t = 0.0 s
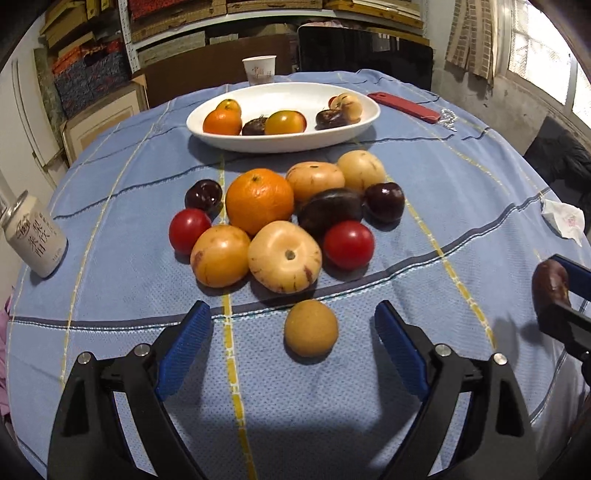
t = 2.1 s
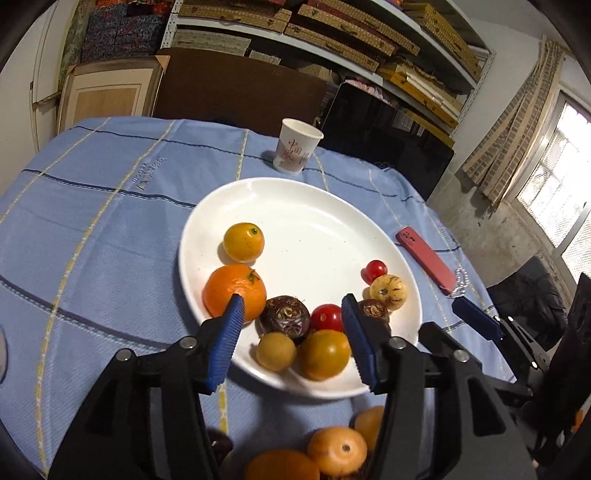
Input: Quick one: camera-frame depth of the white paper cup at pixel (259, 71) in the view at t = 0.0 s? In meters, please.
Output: 0.369
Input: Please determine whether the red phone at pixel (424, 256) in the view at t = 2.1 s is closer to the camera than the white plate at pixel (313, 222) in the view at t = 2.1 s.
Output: no
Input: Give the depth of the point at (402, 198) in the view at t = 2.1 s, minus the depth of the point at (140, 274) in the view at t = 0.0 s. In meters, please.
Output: 0.365
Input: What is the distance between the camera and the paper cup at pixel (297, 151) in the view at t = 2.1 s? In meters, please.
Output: 0.343
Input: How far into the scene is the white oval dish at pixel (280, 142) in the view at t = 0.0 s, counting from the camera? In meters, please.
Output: 0.188
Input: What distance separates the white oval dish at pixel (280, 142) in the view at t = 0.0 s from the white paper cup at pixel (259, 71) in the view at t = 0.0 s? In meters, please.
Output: 0.329
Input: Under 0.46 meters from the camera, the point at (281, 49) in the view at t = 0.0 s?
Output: no
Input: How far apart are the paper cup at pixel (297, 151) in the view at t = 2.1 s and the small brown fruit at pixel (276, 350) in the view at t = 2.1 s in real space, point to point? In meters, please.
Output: 0.303
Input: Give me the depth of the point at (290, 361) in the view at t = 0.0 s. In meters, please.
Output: 0.109
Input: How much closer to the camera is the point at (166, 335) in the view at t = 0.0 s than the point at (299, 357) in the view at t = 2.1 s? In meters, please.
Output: 0.069
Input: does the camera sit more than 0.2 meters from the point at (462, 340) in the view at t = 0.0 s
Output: no
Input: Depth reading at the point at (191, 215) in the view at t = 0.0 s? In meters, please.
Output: 0.142
